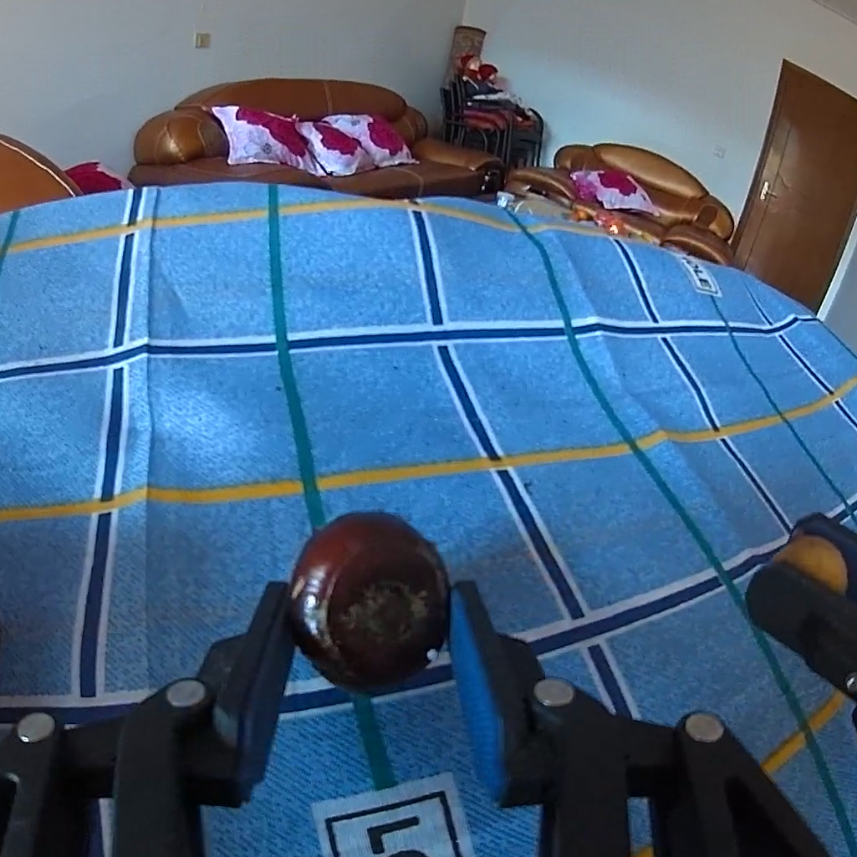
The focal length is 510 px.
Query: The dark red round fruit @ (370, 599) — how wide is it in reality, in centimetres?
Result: The dark red round fruit @ (370, 599) has a width of 3.5cm.
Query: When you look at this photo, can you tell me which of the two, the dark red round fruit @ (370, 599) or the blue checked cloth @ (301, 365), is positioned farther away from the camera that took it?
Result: Given the dark red round fruit @ (370, 599) and the blue checked cloth @ (301, 365), the farther one from the lens is the blue checked cloth.
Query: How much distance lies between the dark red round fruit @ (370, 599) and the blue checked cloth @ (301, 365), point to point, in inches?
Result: A string stretched from the dark red round fruit @ (370, 599) to the blue checked cloth @ (301, 365) would measure 5.6in.
